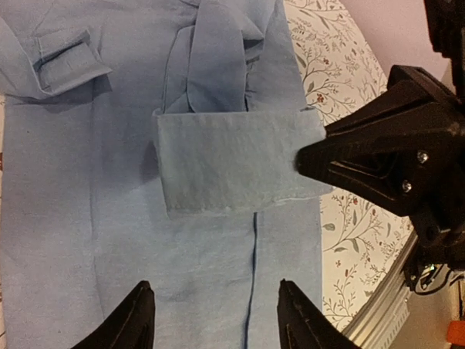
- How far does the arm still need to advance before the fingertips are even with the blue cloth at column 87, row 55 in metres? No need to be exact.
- I'd say 0.19 metres.
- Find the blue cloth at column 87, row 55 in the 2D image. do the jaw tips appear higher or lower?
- The jaw tips are lower in the 2D image.
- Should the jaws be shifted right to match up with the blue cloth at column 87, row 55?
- No
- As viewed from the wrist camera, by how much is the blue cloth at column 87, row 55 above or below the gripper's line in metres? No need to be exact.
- 0.08 metres up in the tool frame.
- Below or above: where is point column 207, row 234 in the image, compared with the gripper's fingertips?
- Point column 207, row 234 appears above the gripper's fingertips in the image.
